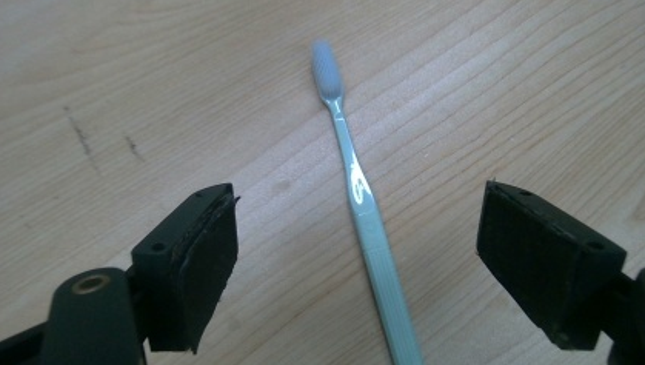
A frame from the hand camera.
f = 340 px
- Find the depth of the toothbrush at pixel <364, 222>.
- Roughly 0.156 m from the viewpoint.
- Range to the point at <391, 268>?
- Close to 0.154 m.
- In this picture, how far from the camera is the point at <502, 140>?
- Close to 0.166 m.
